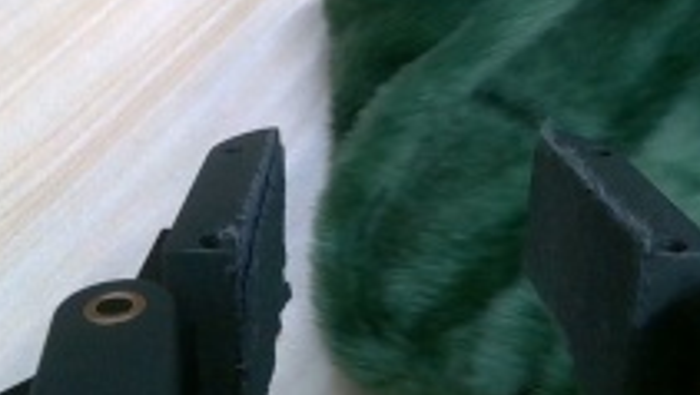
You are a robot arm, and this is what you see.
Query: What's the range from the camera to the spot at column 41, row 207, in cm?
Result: I'd say 16.8 cm.
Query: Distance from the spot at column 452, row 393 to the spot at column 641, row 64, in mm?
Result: Best guess: 92 mm.
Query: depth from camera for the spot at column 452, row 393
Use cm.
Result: Around 14.2 cm.
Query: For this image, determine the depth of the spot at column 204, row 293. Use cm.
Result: The depth is 7.4 cm.
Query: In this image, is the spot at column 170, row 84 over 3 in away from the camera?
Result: Yes.
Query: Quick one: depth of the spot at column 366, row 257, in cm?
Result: It's about 14.9 cm away.
